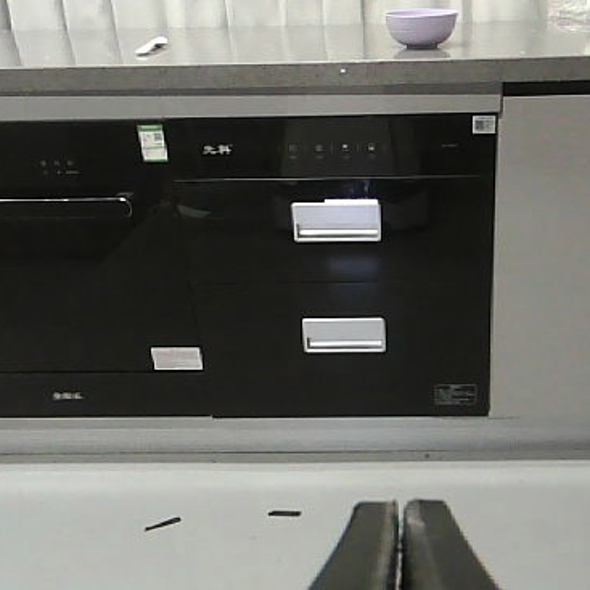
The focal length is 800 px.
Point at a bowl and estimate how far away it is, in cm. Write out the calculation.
Location: (420, 28)
Opposite edges: (388, 28), (452, 28)
Apparent span = 452 - 388 = 64 px
Real span ≈ 11.4 cm
Distance = focal length * real span / apparent span = 800 * 11.4 / 64 = 142.5 cm
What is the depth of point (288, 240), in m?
1.508
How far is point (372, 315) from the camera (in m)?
1.579
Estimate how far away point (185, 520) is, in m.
1.570
